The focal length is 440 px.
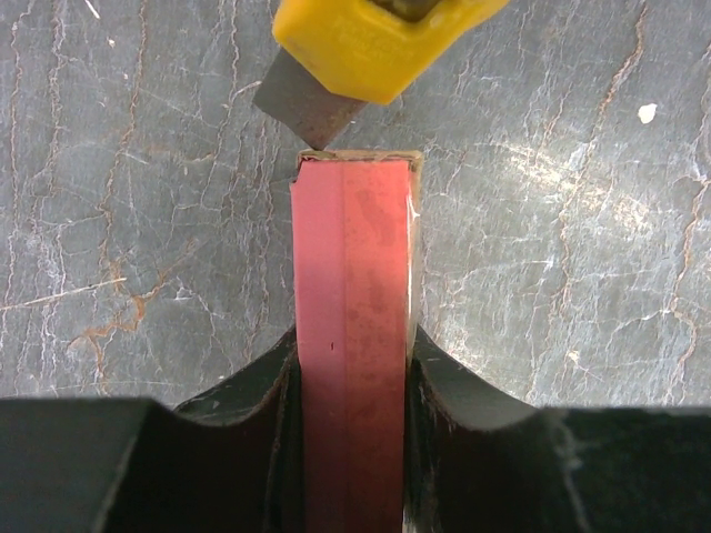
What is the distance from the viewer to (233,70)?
16.3cm

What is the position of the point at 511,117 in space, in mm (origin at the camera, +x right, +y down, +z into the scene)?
(56, -57, 163)

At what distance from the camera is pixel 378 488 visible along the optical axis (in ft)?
0.333

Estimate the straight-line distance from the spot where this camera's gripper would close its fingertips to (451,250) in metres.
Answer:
0.052

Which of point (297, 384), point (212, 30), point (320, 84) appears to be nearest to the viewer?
point (320, 84)

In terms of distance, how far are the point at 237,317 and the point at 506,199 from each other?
118 millimetres

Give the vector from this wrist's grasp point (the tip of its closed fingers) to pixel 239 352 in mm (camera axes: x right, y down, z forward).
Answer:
(-49, 16, 34)

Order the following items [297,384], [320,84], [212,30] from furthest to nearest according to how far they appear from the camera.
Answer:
[212,30] > [297,384] > [320,84]

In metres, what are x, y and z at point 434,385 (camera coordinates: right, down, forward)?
(0.014, 0.023, 0.085)

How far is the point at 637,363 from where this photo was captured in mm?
179

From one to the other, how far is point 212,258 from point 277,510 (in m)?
0.123

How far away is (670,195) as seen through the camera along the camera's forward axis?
0.167 meters

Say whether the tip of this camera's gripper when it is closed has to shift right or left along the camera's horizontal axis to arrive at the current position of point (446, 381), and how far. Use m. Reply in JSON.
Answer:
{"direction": "right", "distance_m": 0.019}

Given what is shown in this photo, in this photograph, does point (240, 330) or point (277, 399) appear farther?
point (240, 330)

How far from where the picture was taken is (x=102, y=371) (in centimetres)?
18.7

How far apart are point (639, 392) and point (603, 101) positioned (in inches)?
4.70

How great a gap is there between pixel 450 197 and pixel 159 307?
0.127m

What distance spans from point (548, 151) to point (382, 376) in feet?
0.386

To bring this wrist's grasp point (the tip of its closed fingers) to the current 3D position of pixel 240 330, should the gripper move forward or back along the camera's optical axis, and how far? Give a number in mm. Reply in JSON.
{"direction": "forward", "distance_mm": 32}

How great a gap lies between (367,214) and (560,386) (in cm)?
13.8

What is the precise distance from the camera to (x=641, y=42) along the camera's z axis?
0.157m

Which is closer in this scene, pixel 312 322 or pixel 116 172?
pixel 312 322

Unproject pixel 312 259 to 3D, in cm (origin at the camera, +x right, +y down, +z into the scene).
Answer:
(-1.1, -0.2, 9.3)

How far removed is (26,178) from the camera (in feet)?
0.566

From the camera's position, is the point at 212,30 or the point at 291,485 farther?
the point at 212,30

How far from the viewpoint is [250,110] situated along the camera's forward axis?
0.166m

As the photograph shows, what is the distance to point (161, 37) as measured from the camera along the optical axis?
0.530ft
